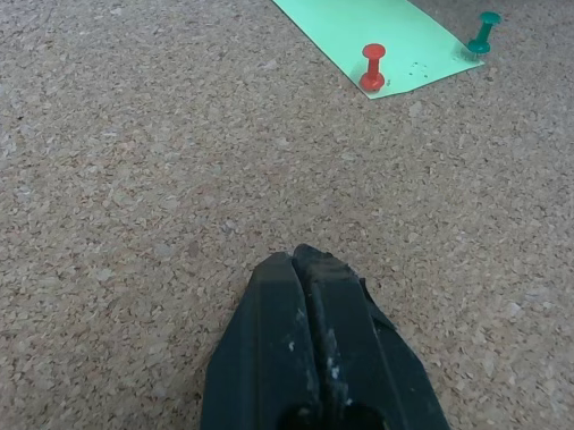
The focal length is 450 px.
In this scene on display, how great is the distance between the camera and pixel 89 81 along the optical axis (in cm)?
13.6

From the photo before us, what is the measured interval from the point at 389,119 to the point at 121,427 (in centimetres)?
11.1

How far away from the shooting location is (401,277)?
0.354 ft

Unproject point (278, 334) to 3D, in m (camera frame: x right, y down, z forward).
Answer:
(-0.001, 0.017, 0.064)

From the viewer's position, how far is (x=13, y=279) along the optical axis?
0.095 meters

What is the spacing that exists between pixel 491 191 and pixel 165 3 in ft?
0.428

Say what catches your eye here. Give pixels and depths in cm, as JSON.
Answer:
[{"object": "green note", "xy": [370, 20], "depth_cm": 17.4}]

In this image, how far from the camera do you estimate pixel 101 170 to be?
116 mm

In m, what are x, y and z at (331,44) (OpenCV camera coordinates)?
(0.016, -0.060, 0.161)

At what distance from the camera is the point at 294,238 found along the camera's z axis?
110 millimetres

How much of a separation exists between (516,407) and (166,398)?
0.071 m

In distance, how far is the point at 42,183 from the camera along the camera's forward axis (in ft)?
0.365

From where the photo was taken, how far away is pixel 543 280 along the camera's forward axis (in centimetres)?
11.3

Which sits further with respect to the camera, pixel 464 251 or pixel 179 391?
pixel 464 251

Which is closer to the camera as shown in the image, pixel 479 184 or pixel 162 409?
pixel 162 409

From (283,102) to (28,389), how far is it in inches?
4.02

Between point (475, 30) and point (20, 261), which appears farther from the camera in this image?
point (475, 30)

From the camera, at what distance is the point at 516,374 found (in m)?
0.097
